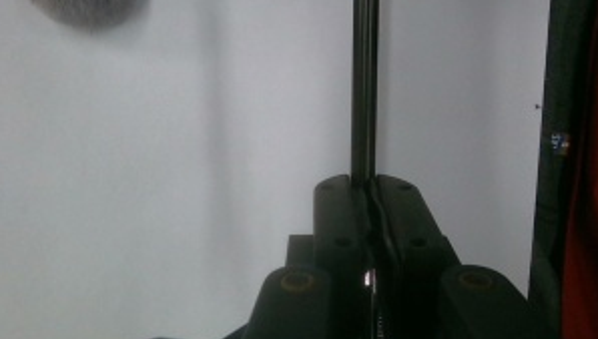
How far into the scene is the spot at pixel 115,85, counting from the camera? It's 0.163 meters away.
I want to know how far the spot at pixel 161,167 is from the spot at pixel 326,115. Around 0.064 meters.
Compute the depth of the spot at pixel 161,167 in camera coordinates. 0.162 meters or so.
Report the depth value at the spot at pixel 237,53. It's 0.166 meters away.
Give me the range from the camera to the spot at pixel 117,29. That's 0.164 meters.
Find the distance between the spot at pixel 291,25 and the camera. Around 0.168 meters.
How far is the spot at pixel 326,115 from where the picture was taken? About 0.167 meters.
